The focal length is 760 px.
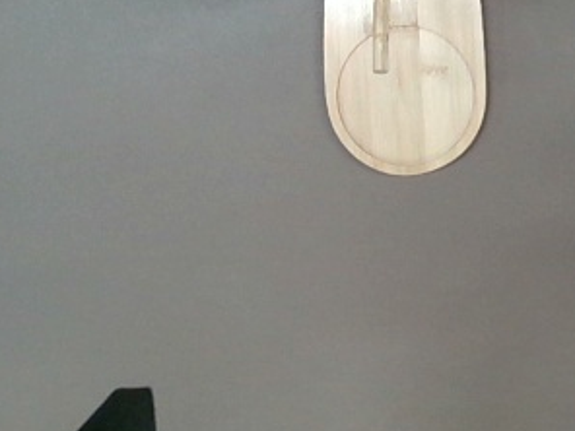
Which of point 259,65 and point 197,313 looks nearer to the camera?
point 259,65

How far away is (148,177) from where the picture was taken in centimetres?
70.4

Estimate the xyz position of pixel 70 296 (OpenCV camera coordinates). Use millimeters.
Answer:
(-194, 72, 745)

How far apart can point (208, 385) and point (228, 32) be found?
324mm

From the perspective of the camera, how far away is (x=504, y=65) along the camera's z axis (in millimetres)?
614

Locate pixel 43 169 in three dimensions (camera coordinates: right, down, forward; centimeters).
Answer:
(-21.5, -4.3, 72.3)

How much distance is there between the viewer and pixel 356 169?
661 millimetres

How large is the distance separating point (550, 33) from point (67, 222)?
463mm

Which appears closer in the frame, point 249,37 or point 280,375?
point 249,37

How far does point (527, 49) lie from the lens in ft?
1.991

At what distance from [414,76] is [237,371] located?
31.7 centimetres

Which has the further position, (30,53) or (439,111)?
(30,53)

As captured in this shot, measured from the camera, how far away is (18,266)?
74.9 centimetres

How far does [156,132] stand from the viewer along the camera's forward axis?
2.275 feet

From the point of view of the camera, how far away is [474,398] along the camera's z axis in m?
0.682

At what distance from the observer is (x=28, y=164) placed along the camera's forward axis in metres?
0.725

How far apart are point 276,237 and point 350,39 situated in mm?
188

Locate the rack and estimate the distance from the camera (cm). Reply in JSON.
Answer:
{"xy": [401, 66], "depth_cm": 62.5}
